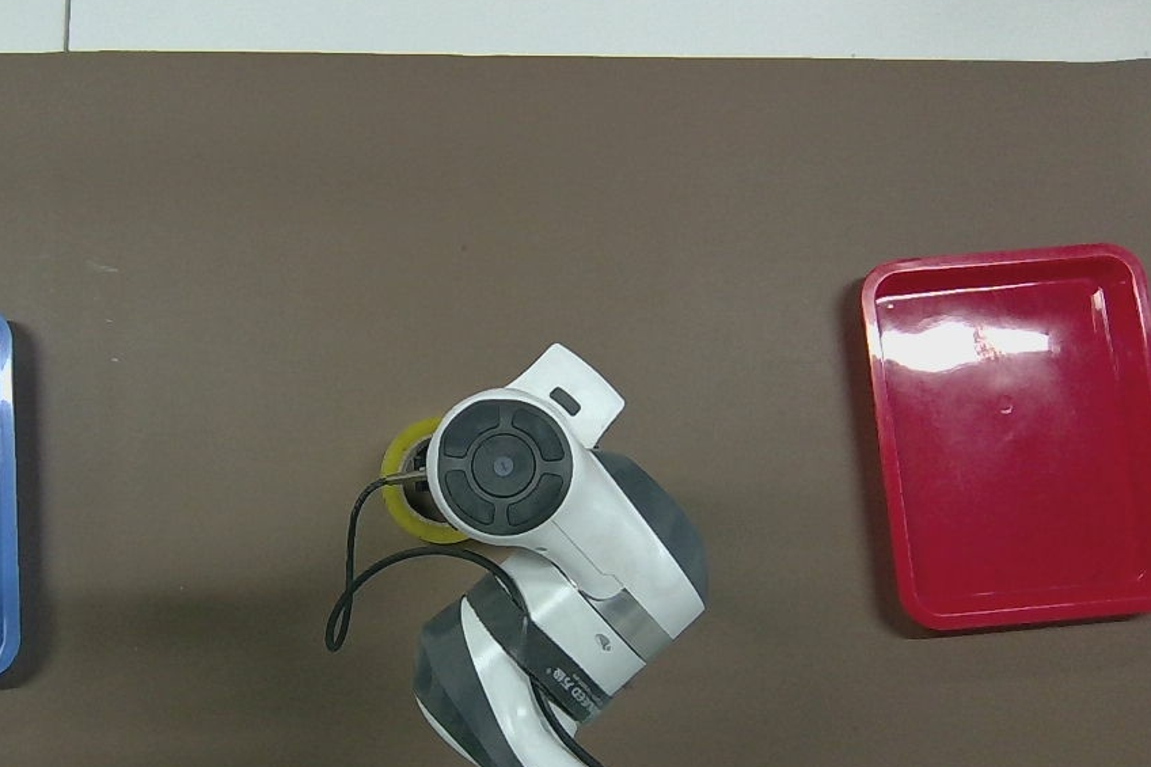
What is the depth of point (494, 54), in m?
0.898
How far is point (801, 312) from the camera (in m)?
0.873
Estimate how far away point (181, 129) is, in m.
0.886
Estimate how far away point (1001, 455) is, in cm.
84.8
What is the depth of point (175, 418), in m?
0.860
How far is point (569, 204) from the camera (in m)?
0.882
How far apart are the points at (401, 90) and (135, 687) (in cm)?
60.8
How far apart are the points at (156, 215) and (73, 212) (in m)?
0.078
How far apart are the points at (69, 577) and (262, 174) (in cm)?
41.5
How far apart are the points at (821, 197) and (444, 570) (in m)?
0.501
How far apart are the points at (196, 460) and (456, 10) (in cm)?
50.6
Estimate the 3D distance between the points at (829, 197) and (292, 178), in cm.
51.1
